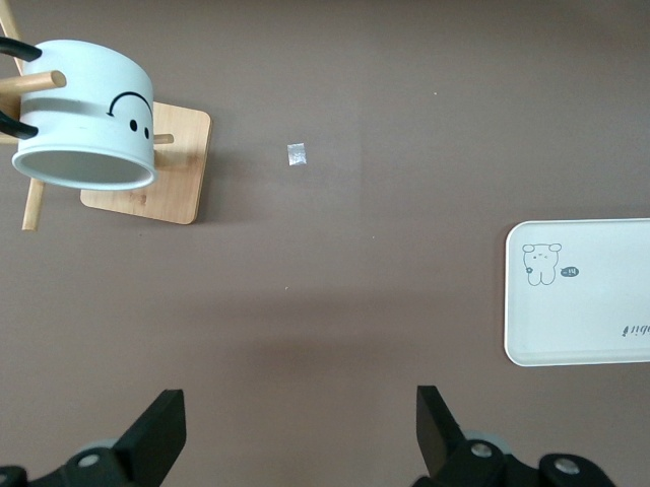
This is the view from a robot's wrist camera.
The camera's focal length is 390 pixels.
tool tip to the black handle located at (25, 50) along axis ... 0.116 m
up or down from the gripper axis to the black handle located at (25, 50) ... up
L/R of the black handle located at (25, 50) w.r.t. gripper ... left
